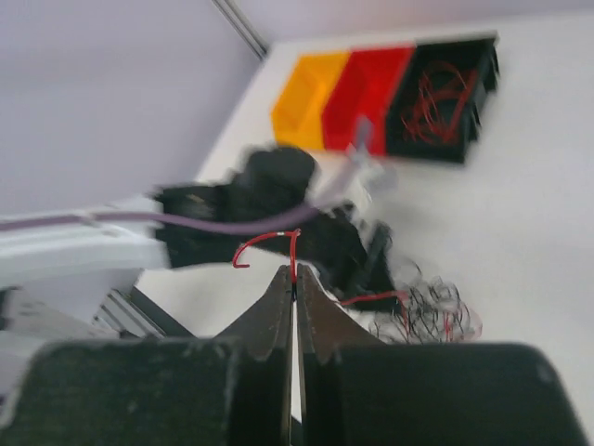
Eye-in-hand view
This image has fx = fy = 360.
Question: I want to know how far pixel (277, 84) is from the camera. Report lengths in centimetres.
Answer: 84.5

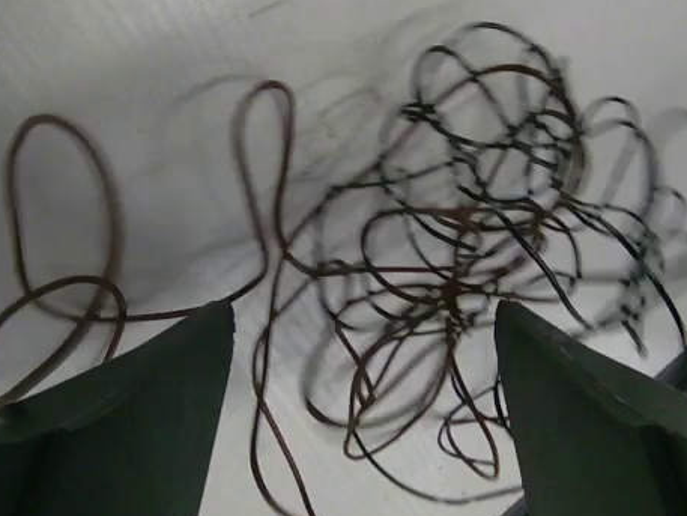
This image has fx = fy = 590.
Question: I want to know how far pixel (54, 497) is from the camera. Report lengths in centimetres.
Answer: 6.9

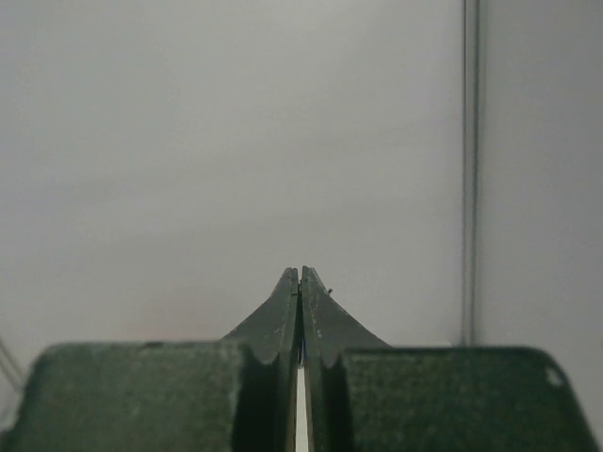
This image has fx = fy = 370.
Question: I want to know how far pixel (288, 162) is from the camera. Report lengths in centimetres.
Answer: 75.3

